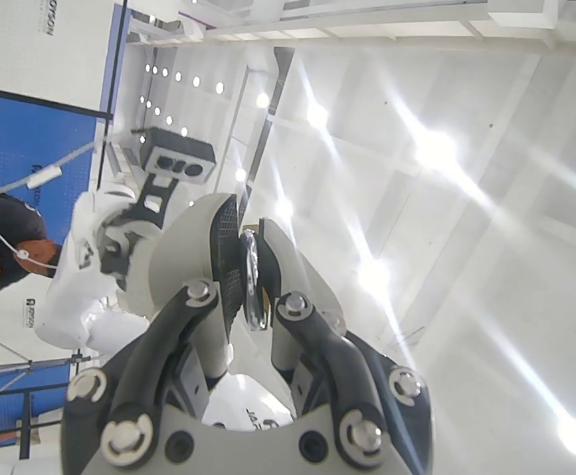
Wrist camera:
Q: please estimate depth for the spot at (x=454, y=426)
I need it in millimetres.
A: 3226 mm
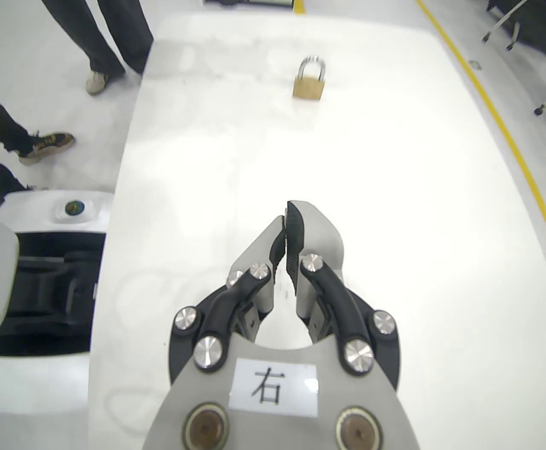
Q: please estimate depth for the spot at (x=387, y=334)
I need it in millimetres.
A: 65 mm
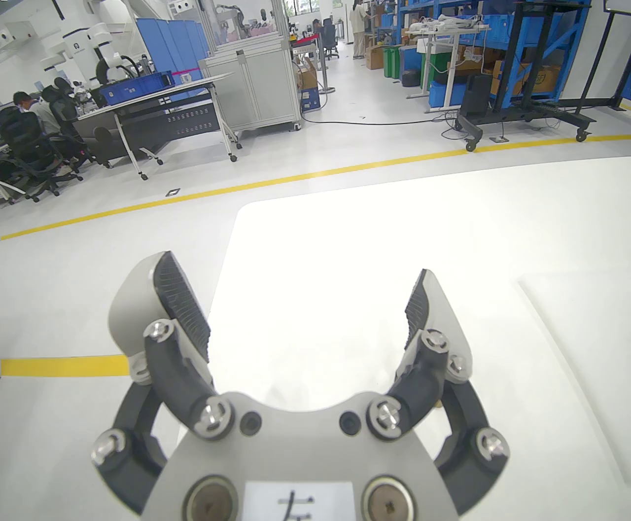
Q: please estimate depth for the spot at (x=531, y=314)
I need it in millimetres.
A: 231 mm
